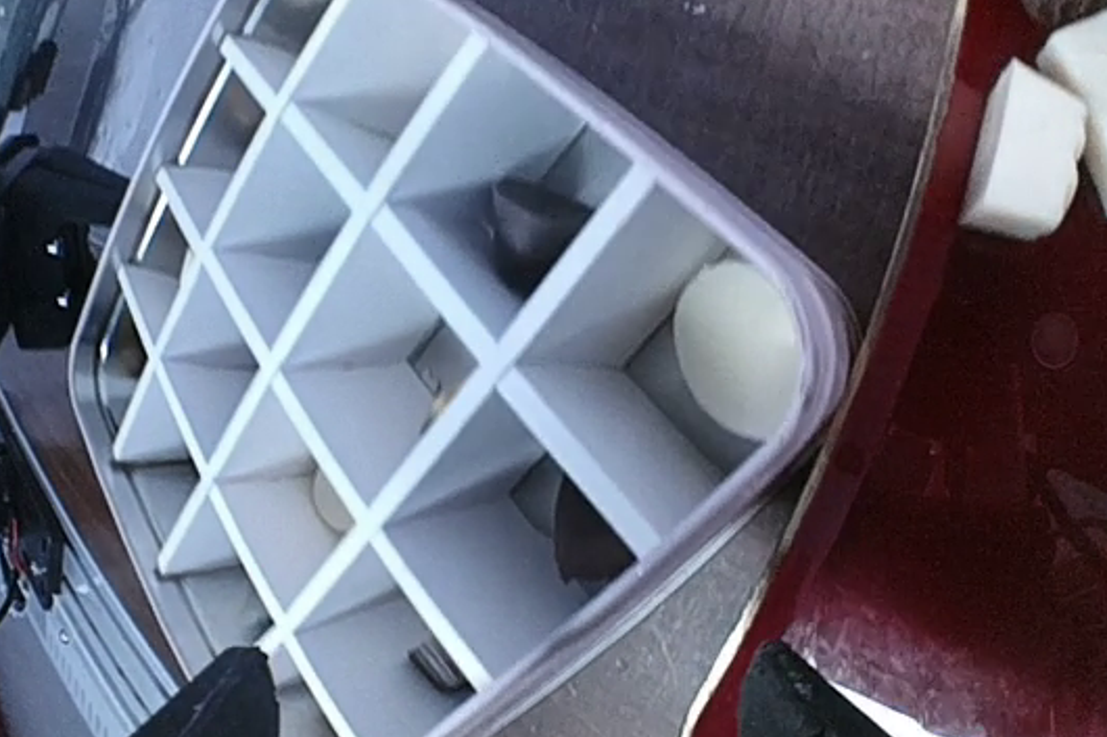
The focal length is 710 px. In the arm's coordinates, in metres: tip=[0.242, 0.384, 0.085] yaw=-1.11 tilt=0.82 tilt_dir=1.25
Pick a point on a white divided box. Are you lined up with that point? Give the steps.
White divided box: pixel (326, 324)
Where the gripper would land if lowered vertically: (693, 579)
Offset right in the image ~ -0.060 m
Offset up in the image ~ 0.059 m
Image right, in the arm's axes = (cos(yaw), sin(yaw)) = (cos(-1.11), sin(-1.11)) = (0.445, -0.896)
Image up, in the arm's axes = (-sin(yaw), cos(yaw)) = (0.896, 0.445)
Move = offset right * image right + offset up * image up = -0.060 * (0.445, -0.896) + 0.059 * (0.896, 0.445) = (0.026, 0.080) m
Goal = tip + move = (0.242, 0.384) + (0.026, 0.080) = (0.268, 0.464) m
Length of the move = sqrt(0.026**2 + 0.080**2) = 0.084 m
Lined up (within 0.02 m)? 0.084 >= 0.02, so no
